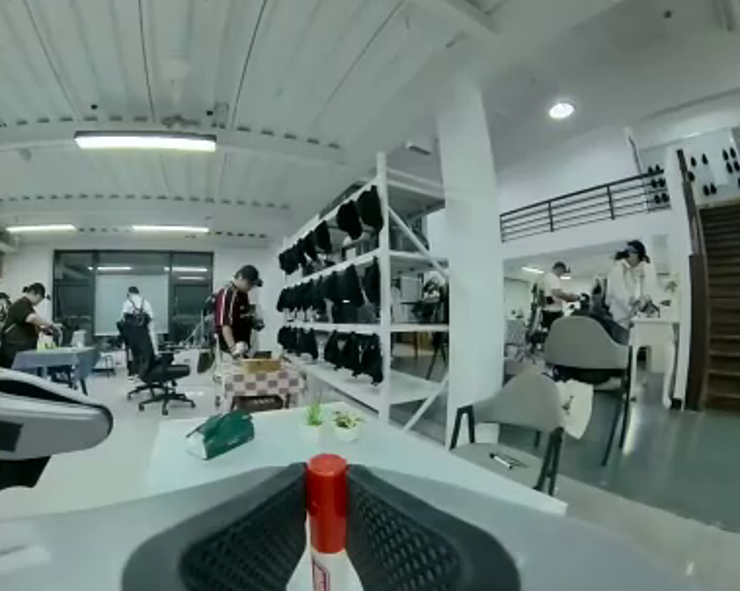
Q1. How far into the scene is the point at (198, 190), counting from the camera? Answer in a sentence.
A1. The camera's distance to the point at (198, 190) comes out to 3.46 metres.

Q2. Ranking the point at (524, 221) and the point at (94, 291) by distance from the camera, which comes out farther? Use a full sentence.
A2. In terms of distance to the camera, between the point at (524, 221) and the point at (94, 291) the larger belongs to the point at (524, 221).

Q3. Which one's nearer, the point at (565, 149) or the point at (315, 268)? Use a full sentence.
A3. Between the point at (315, 268) and the point at (565, 149), the nearer to the camera turns out to be the point at (315, 268).

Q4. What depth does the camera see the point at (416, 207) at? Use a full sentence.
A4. In this image, the depth of the point at (416, 207) is roughly 2.01 metres.

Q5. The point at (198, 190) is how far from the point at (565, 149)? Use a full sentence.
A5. The straight-line distance between the point at (565, 149) and the point at (198, 190) is 6.80 metres.

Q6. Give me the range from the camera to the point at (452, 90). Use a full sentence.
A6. From the viewpoint of this photo, the point at (452, 90) is 1.74 metres away.

